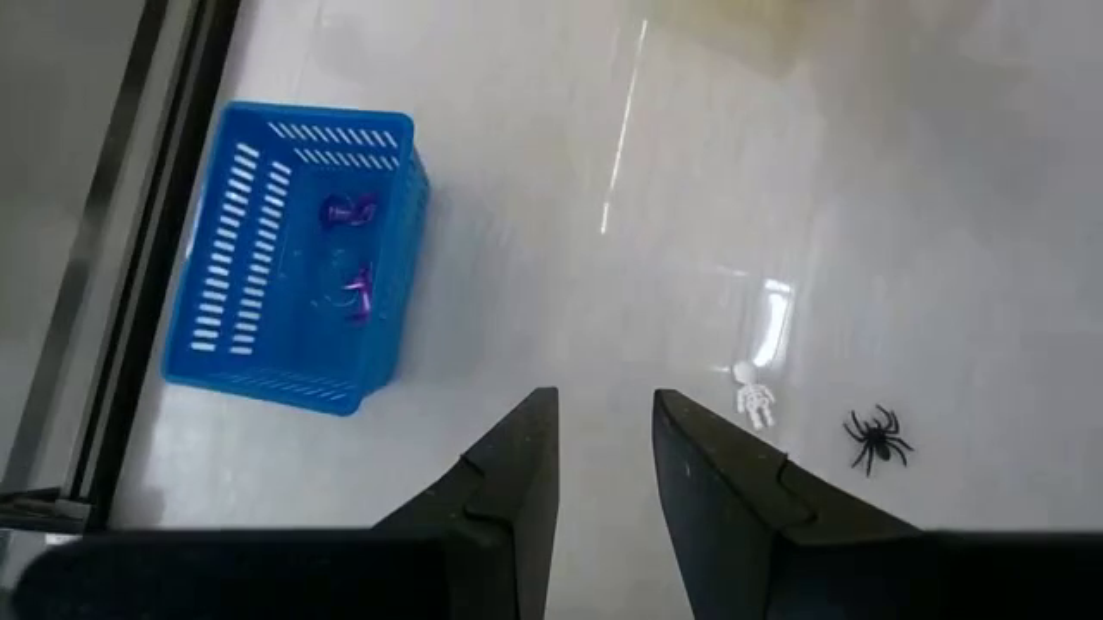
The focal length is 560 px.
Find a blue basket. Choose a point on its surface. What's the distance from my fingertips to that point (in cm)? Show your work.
Where the fingertips would meet: at (608, 412), depth ≈ 11.0 cm
Blue basket: at (293, 255), depth ≈ 33.8 cm
Forward = object depth - fingertip depth = 33.8 - 11.0 = 22.8 cm
Right of the fingertips ≈ -17.0 cm
Down from the fingertips ≈ -5.5 cm
Distance = √(forward² + right² + down²) = √(22.8² + (-17.0)² + (-5.5)²) = 29.0 cm
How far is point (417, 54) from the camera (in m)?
0.346
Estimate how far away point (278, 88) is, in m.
0.360
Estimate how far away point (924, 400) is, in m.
0.274
